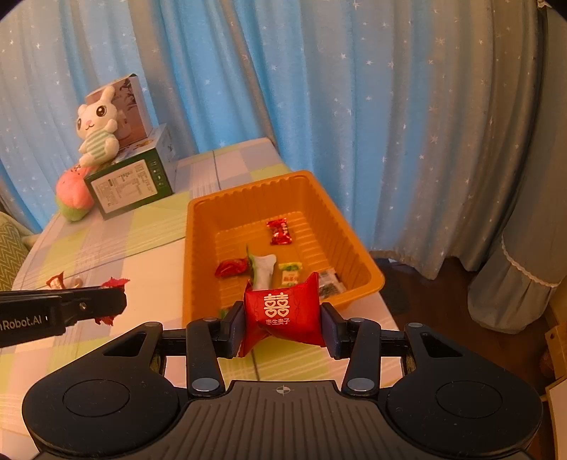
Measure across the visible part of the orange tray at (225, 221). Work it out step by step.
Actual size: about 22.1 cm
Edges: (185, 252), (356, 236)
Size in the image = sqrt((356 - 185)^2 + (252 - 236)^2) = 172 px
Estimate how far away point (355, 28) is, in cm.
56.5
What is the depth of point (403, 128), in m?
0.794
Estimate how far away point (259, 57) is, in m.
0.646
